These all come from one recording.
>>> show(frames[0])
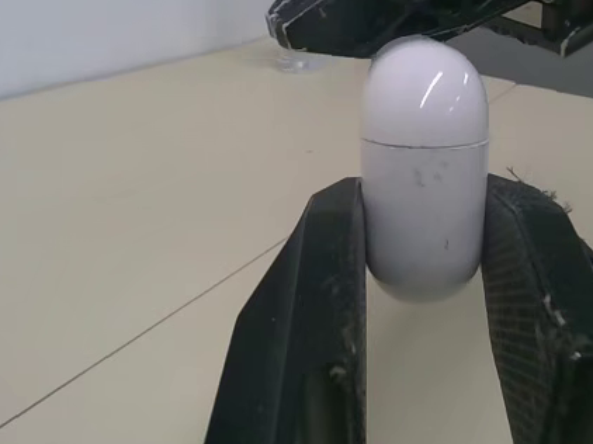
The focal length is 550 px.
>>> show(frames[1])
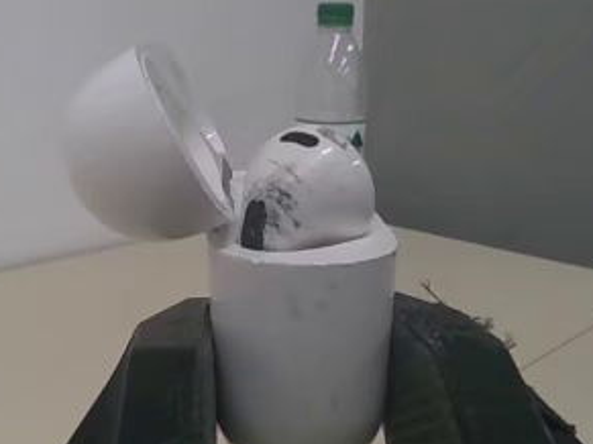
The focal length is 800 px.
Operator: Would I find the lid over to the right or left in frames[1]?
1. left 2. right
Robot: 1
